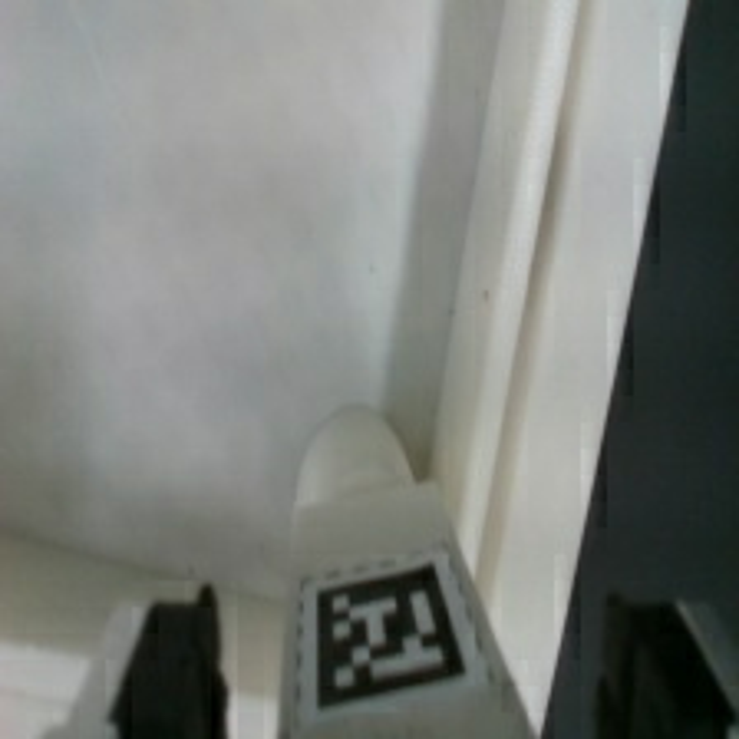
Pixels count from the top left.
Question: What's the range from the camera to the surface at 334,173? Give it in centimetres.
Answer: 13.2 cm

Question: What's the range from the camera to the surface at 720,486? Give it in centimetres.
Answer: 16.8 cm

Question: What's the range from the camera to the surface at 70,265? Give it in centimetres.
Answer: 12.4 cm

